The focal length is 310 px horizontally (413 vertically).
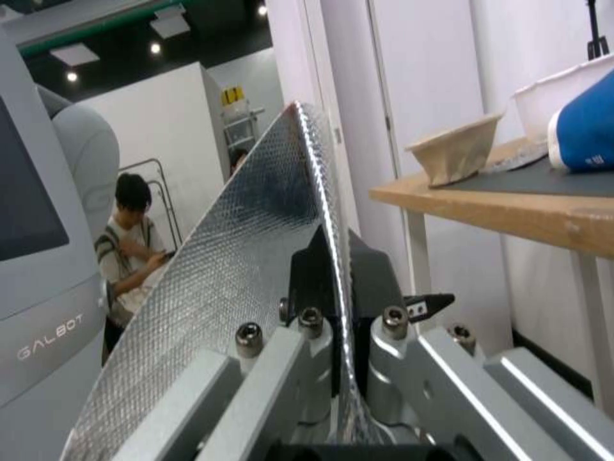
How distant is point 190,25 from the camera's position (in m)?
4.736

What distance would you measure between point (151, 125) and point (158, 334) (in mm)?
3284

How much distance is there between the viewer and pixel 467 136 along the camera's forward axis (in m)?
0.451

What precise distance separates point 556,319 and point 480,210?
1.060 metres

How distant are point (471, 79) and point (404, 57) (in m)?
0.269

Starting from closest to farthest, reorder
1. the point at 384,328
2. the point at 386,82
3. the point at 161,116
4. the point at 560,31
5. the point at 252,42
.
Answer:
the point at 384,328 → the point at 560,31 → the point at 386,82 → the point at 161,116 → the point at 252,42

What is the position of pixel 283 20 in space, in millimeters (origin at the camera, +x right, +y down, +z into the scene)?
(-102, -661, 1283)

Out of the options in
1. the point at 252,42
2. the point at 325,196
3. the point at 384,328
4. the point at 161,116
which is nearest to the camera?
the point at 384,328

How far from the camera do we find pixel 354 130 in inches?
46.74

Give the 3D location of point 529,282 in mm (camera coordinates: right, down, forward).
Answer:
(852, 143, 1179)

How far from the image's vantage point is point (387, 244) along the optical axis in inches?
49.85

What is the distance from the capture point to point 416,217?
0.801 metres

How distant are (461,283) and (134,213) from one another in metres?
1.687

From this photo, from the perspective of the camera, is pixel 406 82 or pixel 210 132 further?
pixel 210 132

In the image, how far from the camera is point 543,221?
24.8 centimetres

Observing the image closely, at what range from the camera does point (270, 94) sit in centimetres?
495.9

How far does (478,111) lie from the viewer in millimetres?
1183

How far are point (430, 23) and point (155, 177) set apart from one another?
8.821ft

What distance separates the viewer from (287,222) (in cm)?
16.0

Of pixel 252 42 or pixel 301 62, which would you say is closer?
pixel 301 62

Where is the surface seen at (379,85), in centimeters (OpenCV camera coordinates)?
(27.0, -41.6, 116.6)

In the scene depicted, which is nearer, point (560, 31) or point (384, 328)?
point (384, 328)

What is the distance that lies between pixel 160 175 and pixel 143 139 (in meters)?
0.304
